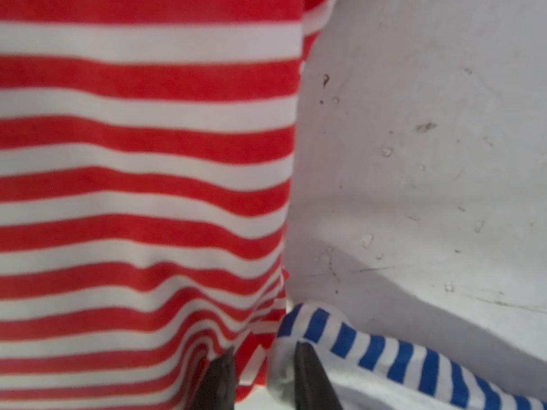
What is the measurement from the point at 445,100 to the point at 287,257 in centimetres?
7.4

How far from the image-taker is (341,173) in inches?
4.24

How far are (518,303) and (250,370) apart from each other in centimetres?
9.0

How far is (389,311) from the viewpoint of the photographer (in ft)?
0.376

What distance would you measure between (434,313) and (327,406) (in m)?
0.060

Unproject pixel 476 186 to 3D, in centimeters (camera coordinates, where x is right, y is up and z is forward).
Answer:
(6.4, 0.6, 9.8)

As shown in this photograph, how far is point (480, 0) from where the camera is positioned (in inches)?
3.40

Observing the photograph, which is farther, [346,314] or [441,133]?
[346,314]

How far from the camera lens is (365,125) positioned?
102 millimetres

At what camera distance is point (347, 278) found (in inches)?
4.56

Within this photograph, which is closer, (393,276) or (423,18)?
(423,18)

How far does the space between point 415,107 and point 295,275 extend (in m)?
0.070

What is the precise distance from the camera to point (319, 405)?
2.79 inches

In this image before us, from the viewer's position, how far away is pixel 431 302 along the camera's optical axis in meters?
0.110

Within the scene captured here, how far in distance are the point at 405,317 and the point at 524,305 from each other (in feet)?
0.120

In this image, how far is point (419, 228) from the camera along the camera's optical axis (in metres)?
0.105

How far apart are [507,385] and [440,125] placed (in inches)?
3.43

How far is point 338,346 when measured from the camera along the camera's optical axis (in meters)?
0.104

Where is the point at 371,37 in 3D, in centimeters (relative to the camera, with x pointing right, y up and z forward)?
(3.1, 5.0, 9.6)

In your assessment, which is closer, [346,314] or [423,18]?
[423,18]

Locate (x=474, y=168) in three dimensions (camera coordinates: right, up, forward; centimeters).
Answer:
(6.3, 1.1, 9.7)
